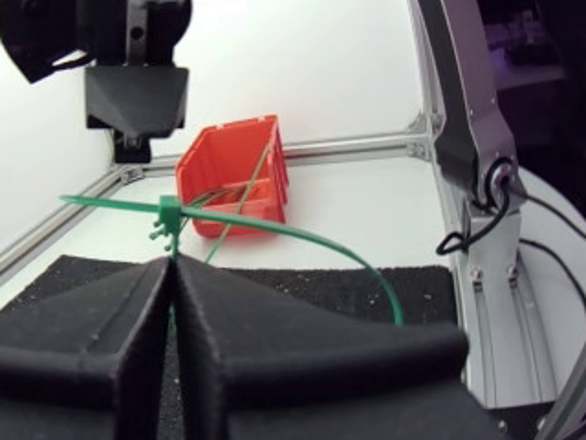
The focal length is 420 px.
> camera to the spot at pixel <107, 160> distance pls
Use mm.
920
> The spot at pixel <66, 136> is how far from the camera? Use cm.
78.4
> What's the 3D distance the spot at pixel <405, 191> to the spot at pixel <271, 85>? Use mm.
347
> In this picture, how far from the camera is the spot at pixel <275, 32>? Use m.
0.746
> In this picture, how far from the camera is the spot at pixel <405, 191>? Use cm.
66.9
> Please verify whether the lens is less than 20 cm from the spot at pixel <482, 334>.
no
